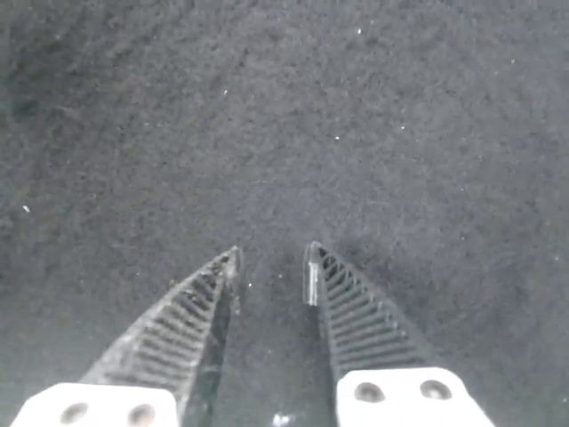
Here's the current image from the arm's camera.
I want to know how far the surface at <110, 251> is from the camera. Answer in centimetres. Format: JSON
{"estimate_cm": 14.2}
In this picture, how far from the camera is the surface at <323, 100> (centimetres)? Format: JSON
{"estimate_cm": 14.7}
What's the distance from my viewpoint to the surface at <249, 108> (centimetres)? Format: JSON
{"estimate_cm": 14.6}
